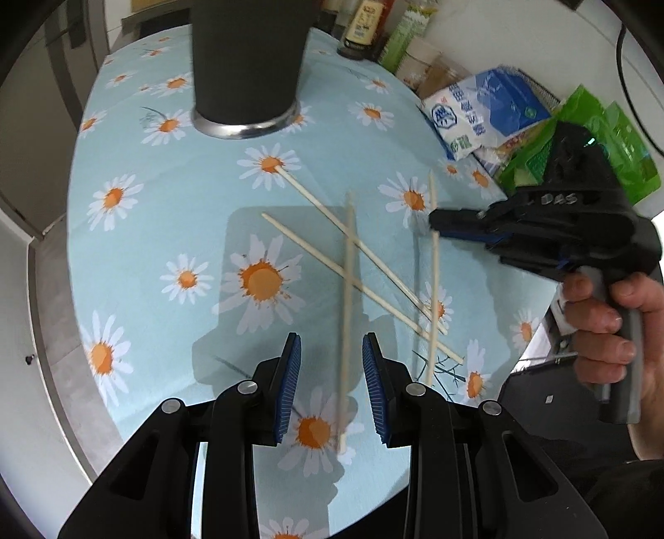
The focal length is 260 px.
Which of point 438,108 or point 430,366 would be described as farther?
point 438,108

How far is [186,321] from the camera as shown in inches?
5.65

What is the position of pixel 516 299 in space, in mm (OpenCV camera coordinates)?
(193, 23, 221)

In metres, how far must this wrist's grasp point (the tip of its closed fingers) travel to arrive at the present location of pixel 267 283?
0.064

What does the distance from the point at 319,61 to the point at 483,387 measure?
0.469 meters

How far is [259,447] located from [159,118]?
0.319 meters

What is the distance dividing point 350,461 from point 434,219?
0.584 feet

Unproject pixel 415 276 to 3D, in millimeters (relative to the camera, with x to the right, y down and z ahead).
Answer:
(64, 0, 196)

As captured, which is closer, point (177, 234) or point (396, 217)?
point (177, 234)

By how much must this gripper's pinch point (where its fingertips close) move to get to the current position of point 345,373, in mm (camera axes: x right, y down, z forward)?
(8, 28, 28)

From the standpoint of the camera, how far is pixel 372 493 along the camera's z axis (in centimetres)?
13.1

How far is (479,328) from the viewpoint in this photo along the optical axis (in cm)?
19.7

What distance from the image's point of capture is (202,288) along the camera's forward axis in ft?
0.503

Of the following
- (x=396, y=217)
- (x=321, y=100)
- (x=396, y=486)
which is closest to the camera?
(x=396, y=486)

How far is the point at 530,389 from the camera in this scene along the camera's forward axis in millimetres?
783

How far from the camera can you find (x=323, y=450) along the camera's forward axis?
0.451 ft

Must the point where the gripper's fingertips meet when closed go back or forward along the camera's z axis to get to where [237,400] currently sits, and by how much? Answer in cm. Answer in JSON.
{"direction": "back", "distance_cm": 6.0}

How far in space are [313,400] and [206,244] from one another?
127 millimetres

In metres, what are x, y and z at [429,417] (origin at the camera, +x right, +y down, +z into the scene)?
(0.028, 0.042, 0.064)

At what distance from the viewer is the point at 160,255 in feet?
0.498

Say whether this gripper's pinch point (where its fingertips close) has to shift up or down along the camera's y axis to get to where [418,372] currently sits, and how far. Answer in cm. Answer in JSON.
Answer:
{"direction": "down", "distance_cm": 3.5}

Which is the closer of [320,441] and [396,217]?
[320,441]

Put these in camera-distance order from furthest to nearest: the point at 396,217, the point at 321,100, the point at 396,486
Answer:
the point at 321,100 → the point at 396,217 → the point at 396,486

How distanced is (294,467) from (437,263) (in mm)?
191

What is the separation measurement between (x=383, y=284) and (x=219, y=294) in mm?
115

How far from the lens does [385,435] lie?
0.226 feet

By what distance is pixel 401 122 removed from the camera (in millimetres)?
269
